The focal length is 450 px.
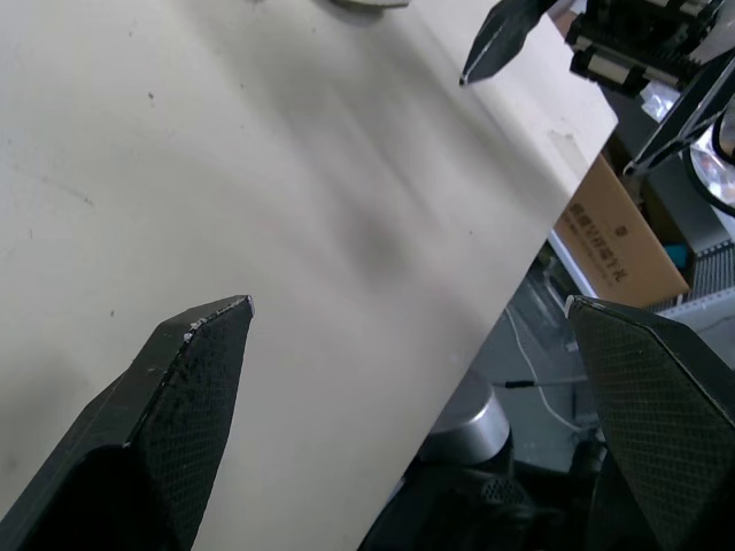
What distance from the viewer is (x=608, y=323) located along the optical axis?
0.286 ft

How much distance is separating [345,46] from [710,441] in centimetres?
25.4

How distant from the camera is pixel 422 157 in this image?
0.261 meters

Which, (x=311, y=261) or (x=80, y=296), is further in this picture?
(x=311, y=261)

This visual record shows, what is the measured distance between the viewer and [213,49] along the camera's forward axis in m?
0.190

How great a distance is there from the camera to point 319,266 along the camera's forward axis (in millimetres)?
180

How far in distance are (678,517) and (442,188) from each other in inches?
8.44

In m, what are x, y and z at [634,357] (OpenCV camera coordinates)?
(0.046, 0.014, 0.077)

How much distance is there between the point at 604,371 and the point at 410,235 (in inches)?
5.75

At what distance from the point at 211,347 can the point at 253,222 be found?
0.313ft

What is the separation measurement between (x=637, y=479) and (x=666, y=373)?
0.068 ft

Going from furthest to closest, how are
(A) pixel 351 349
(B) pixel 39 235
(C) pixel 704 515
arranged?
(A) pixel 351 349 > (B) pixel 39 235 > (C) pixel 704 515

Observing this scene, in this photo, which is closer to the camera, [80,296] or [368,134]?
[80,296]

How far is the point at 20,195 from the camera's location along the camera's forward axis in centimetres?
12.3

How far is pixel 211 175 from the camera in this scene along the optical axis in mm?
164

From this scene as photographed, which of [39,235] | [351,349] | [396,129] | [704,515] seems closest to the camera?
[704,515]

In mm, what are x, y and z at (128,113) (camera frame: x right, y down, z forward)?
(-82, -55, 153)

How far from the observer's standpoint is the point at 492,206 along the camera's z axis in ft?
0.963

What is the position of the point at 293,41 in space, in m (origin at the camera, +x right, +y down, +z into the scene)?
(-0.038, -0.117, 0.227)

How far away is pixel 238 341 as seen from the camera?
9.3 cm

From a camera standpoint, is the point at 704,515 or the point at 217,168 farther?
the point at 217,168

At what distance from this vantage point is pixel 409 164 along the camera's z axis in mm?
251

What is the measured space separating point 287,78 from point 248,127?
4.4 cm
